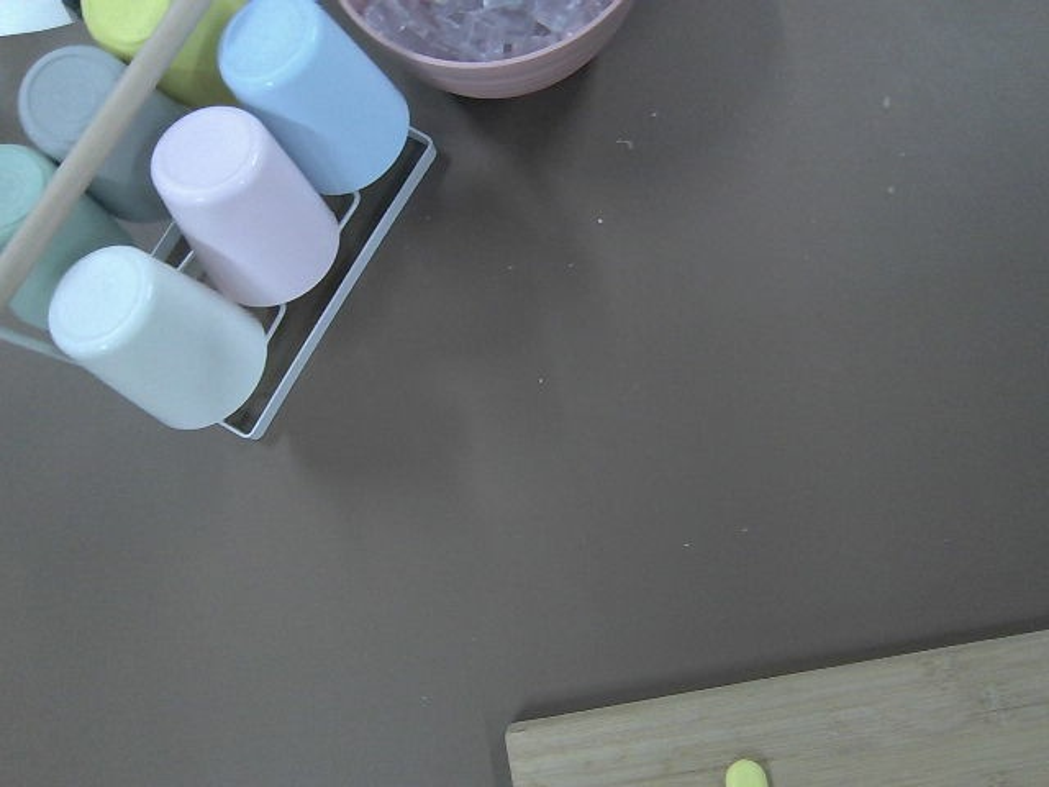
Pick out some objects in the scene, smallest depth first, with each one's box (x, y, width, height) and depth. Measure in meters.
- blue plastic cup: [218, 0, 192, 195], 0.356 m
- white plastic cup: [18, 46, 169, 175], 0.365 m
- white plastic cup: [49, 246, 218, 184], 0.371 m
- white plastic cup: [151, 107, 188, 200], 0.375 m
- wooden cutting board: [506, 631, 543, 156], 0.414 m
- pink bowl: [339, 0, 294, 98], 0.440 m
- white wire cup rack: [0, 0, 436, 439], 0.504 m

